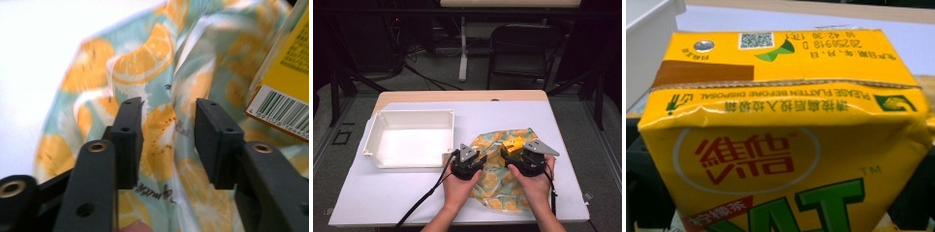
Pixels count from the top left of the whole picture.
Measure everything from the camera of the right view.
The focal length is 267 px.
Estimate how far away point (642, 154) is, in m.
0.068
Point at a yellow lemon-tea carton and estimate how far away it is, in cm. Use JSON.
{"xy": [784, 142], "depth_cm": 5.7}
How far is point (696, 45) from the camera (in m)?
0.071
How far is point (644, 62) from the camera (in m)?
0.286
